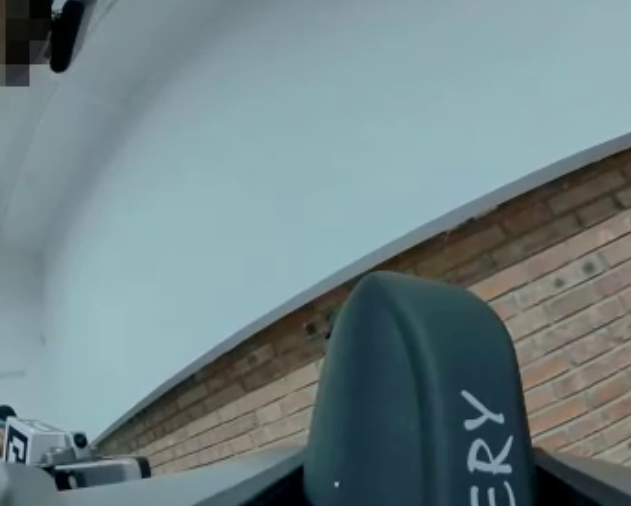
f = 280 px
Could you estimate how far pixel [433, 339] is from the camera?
Around 7.4 cm.
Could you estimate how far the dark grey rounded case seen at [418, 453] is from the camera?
Around 5.1 cm.
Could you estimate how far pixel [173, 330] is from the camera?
Around 90.5 cm.
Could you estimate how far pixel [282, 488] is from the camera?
Around 6.3 cm.
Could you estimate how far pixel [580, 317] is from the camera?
Around 42.3 cm.
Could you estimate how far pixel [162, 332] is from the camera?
Around 94.0 cm.
